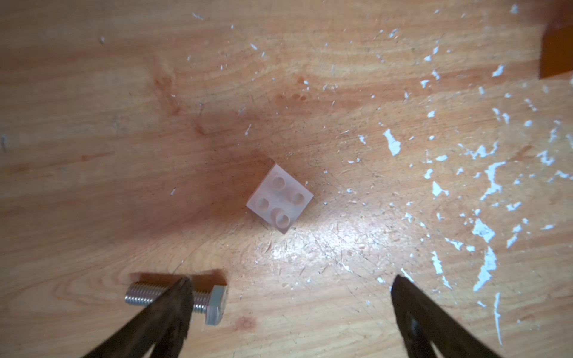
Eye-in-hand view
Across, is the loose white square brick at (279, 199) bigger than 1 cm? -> Yes
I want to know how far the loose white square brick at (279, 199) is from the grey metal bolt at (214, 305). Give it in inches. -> 3.1 in or so.
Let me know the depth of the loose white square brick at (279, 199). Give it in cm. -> It's 13.0 cm away.
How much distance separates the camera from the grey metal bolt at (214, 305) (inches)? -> It's about 5.2 in away.
